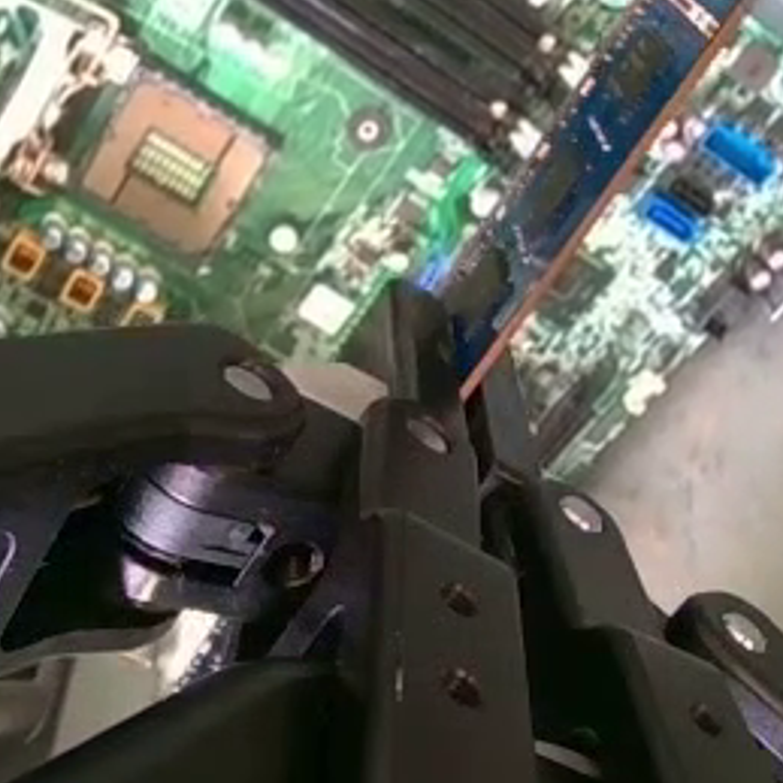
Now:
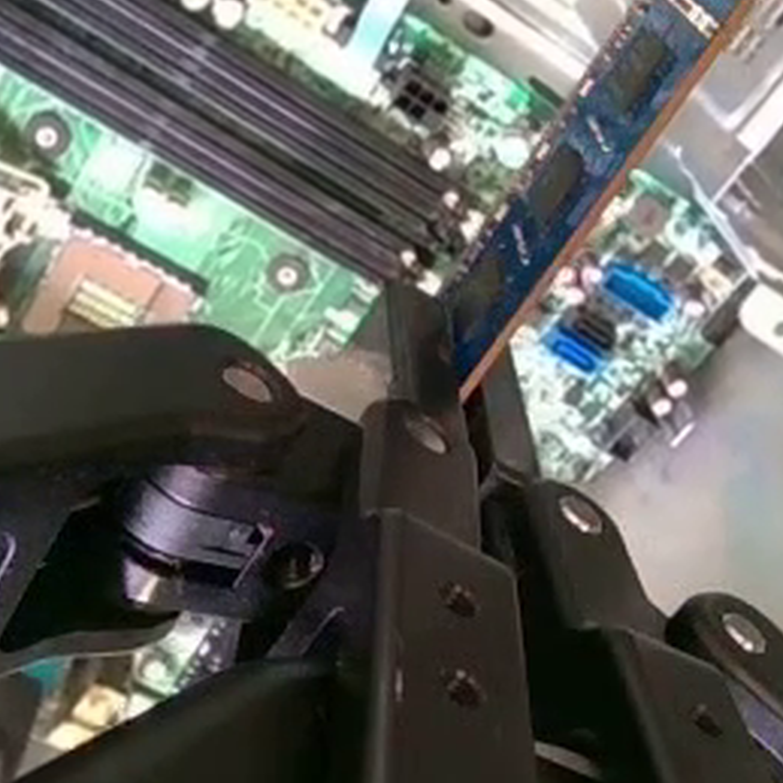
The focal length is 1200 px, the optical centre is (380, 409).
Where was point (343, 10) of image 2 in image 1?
out of view
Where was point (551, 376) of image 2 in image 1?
[642, 248]
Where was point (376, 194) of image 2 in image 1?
[468, 37]
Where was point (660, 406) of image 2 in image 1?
[759, 280]
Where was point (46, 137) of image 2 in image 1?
out of view
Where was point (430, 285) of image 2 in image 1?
[525, 135]
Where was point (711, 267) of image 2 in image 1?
out of view
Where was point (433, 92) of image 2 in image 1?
out of view
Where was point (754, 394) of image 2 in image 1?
out of view
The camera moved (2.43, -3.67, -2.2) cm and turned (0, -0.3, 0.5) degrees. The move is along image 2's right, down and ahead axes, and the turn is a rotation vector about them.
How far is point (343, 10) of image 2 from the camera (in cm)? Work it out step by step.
In image 1: out of view, so can't triangulate
Estimated depth ~ 29.8 cm
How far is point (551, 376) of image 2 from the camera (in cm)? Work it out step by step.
In image 1: (642, 248)
Lens distortion: small
Corrected for the turn = (642, 248) rotated by (0, 0.3, -0.5) degrees = (647, 246)
Shift in y = 246 - 376 = -130 px
Pixels from centre = 246 - 409 = -163 px
Depth = (focal length * move down - pixels from centre * move ahead) / shift = (1200 * (-3.67) - (-163) * (-2.2)) / (-130) = (-4404 - 358.6) / (-130) = -4762.6 / (-130) = 36.6 cm
